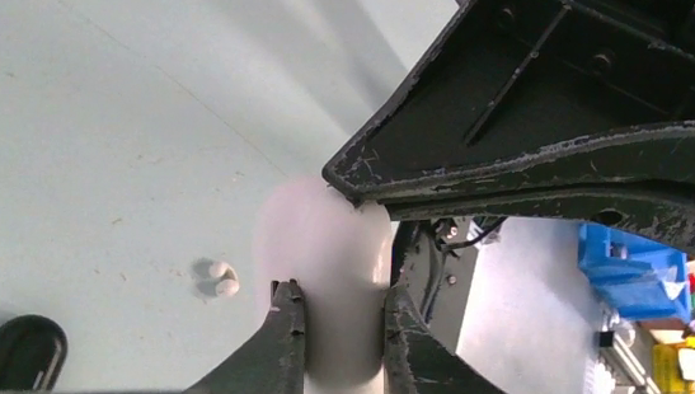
distance from camera to the table at 8,74	33.8 centimetres
depth difference (the black case at 20,355 farther than the white charging case at 324,233)	15.9 centimetres
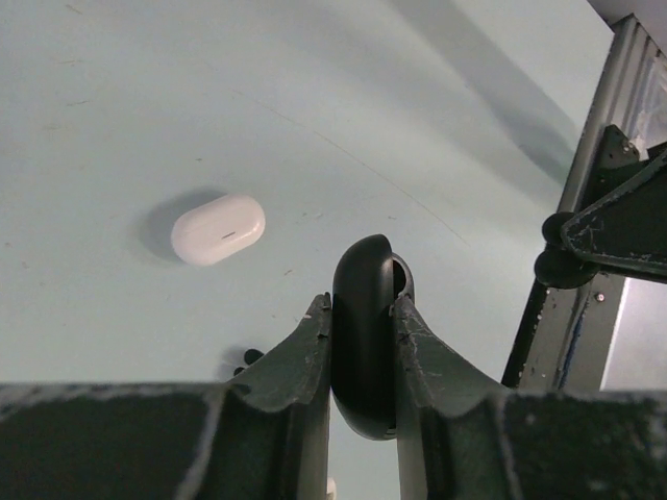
distance from camera to the metal frame post at 588,148	54.3 centimetres
depth difference (point 255,348 farther than the black charging case at 366,333)	23.2 centimetres
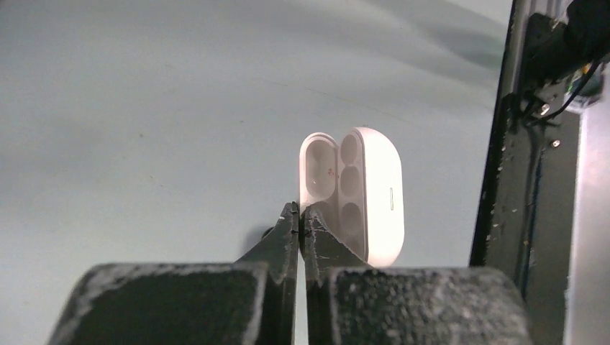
distance from camera to the white case at 353,194	14.1 centimetres
depth difference (point 219,144 farther than point 192,310)	37.0 centimetres
